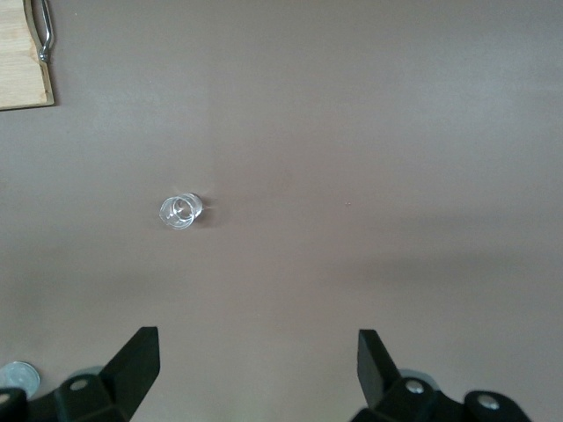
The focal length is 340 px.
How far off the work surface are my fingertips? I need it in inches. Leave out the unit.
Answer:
15.4
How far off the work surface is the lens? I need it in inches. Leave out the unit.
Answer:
21.2
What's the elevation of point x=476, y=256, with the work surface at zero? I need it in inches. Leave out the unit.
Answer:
0.0
